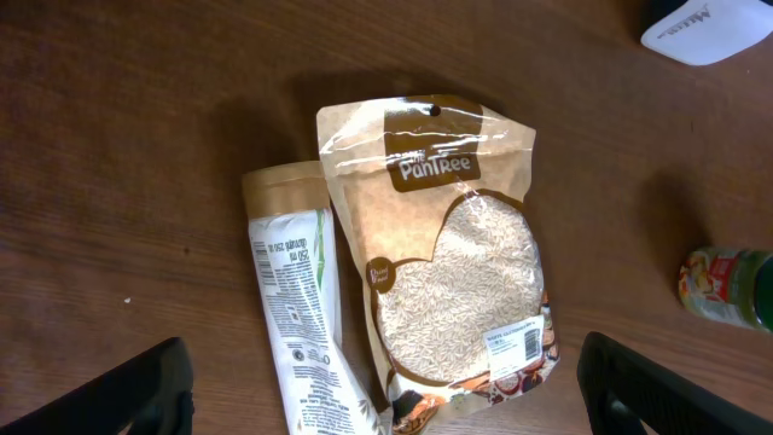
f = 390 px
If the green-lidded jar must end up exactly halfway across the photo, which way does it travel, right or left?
Left
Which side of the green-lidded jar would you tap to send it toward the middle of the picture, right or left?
Right
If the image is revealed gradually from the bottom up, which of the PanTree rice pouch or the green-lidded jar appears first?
The green-lidded jar
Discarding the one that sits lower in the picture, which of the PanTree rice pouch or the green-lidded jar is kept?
The PanTree rice pouch
